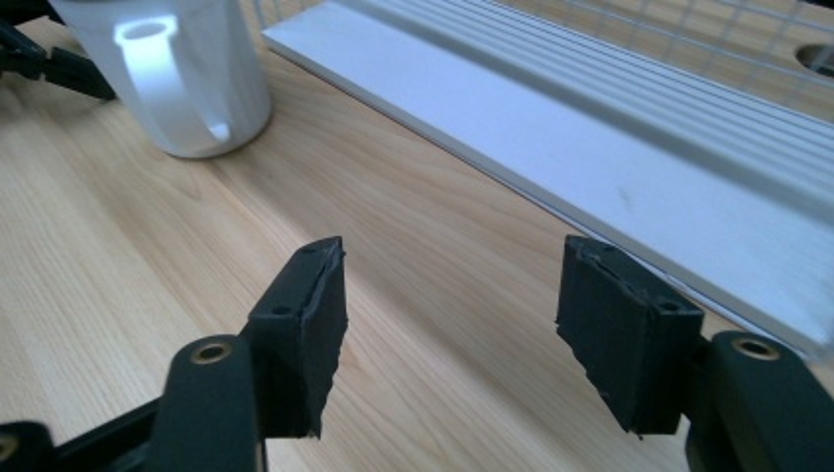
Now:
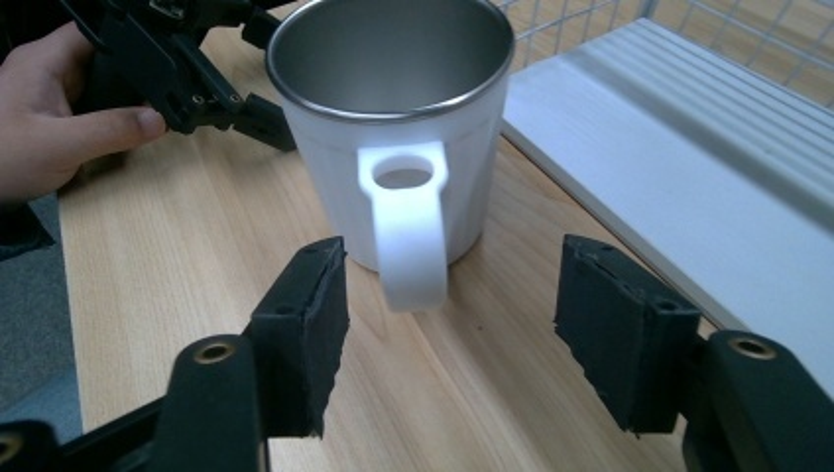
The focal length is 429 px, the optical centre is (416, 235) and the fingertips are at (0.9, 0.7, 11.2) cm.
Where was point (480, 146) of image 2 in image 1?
[216, 25]
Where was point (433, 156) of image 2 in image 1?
[167, 22]
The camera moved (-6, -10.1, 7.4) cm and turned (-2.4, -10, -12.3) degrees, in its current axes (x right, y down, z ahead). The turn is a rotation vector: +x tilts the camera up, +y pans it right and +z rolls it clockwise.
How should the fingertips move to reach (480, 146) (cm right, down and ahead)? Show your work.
Match in image 1: (216, 25)
Lens distortion: small
Corrected for the turn = (216, 25) rotated by (2.4, 10, 12.3) degrees = (345, -15)
Disparity in y = -15 - 146 = -161 px
Pixels from centre = -15 - 235 = -250 px
Depth = (focal length * move down - pixels from centre * move ahead) / disparity = (429 * (-10.1) - (-250) * 7.4) / (-161) = (-4332.9 - (-1850)) / (-161) = -2482.9 / (-161) = 15.4 cm
Right of the camera = (x - centre x) * depth / focal length = (480 - 416) * 15.4 / 429 = 2.3 cm
Down from the camera = (y - centre y) * depth / focal length = (146 - 235) * 15.4 / 429 = -3.2 cm
From the fingertips = (right, down, depth) - fingertips = (2.3, -3.2, 15.4) - (0.9, 0.7, 11.2) = (1.4, -3.9, 4.2) cm
Is that point where the fingertips would close? no
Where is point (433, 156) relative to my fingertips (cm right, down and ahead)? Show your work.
Match in image 1: (167, 22)
Lens distortion: small
Corrected for the turn = (167, 22) rotated by (2.4, 10, 12.3) degrees = (303, -23)
Disparity in y = -23 - 156 = -179 px
Pixels from centre = -23 - 235 = -258 px
Depth = (focal length * move down - pixels from centre * move ahead) / disparity = (429 * (-10.1) - (-258) * 7.4) / (-179) = (-4332.9 - (-1909.2)) / (-179) = -2423.7 / (-179) = 13.5 cm
Right of the camera = (x - centre x) * depth / focal length = (433 - 416) * 13.5 / 429 = 0.5 cm
Down from the camera = (y - centre y) * depth / focal length = (156 - 235) * 13.5 / 429 = -2.5 cm
From the fingertips = (right, down, depth) - fingertips = (0.5, -2.5, 13.5) - (0.9, 0.7, 11.2) = (-0.4, -3.2, 2.3) cm
Is that point where the fingertips would close? no
